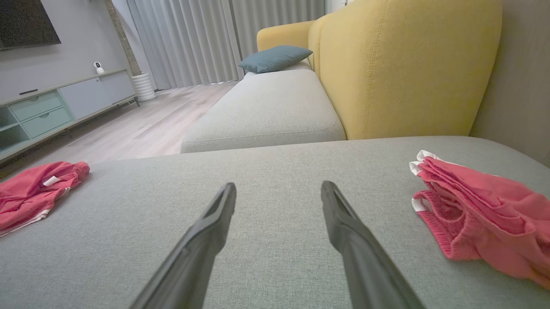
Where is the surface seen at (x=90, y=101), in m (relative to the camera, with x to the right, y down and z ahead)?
(-1.979, -0.753, 2.191)

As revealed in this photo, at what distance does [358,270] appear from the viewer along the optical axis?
6.9 cm

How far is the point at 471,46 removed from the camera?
436mm

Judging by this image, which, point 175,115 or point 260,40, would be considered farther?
point 260,40

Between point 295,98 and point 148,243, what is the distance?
734 mm

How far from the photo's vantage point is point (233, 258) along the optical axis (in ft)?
0.815

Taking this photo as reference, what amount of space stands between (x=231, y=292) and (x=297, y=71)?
4.894 feet

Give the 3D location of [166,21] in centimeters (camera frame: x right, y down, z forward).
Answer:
(-172.9, -241.2, 329.4)

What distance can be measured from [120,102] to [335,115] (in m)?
2.924

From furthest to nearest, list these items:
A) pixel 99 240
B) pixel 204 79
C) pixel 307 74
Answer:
pixel 204 79 → pixel 307 74 → pixel 99 240

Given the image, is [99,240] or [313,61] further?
[313,61]

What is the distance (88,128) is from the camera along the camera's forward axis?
233.9 centimetres

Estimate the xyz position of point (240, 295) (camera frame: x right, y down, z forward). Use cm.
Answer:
(-3.6, 12.7, 21.4)

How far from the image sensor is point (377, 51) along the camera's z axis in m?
0.481

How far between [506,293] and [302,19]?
12.650 feet

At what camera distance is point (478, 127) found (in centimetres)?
53.5

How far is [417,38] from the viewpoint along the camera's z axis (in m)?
0.442

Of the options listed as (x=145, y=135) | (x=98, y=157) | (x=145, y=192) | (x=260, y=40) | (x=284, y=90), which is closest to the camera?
(x=145, y=192)

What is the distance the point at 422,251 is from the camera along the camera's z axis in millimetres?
225

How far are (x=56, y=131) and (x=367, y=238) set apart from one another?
2739mm

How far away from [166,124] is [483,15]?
2200 millimetres

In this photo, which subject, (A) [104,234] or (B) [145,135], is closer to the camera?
(A) [104,234]

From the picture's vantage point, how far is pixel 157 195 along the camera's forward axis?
1.216 ft
